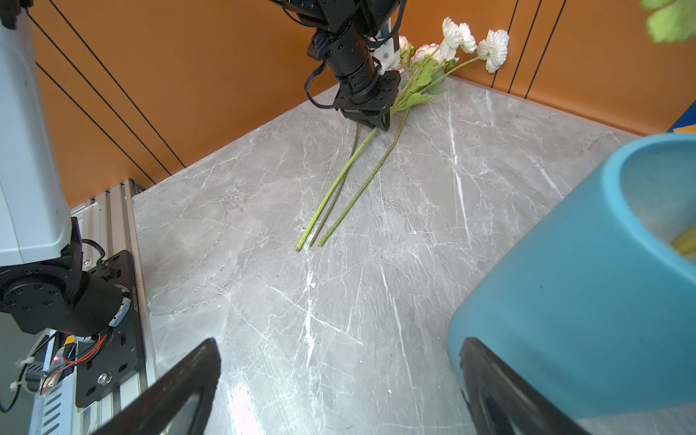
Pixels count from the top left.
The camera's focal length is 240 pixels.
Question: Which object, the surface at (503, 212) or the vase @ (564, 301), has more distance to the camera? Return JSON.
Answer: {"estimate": "surface at (503, 212)"}

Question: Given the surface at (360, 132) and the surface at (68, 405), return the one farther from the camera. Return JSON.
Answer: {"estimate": "surface at (360, 132)"}

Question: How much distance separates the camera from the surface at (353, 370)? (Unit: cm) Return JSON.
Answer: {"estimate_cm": 25.3}

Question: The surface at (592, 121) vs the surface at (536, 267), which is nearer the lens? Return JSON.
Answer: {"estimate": "surface at (536, 267)"}

